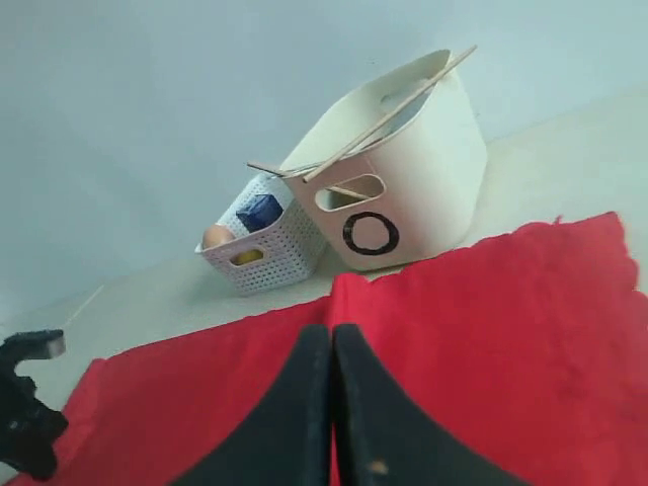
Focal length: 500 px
Estimate the distance from the camera to point (185, 91). I need it in inches.
Answer:
29.4 in.
Hey, which is nearer the camera, point (456, 41) or point (479, 319)?
Answer:
Point (479, 319).
Going by depth from the camera, is point (143, 205) the nearer one relative to point (238, 75)? Return a boolean.
Answer:
False
In this picture, how far from the camera is point (110, 34), in inches?
Answer:
28.5 in.
Depth to point (383, 315), please. I need it in inches.
Answer:
16.9 in.
I'm wondering how far point (456, 41) is from point (383, 315). I need it in inches.
Answer:
14.4 in.
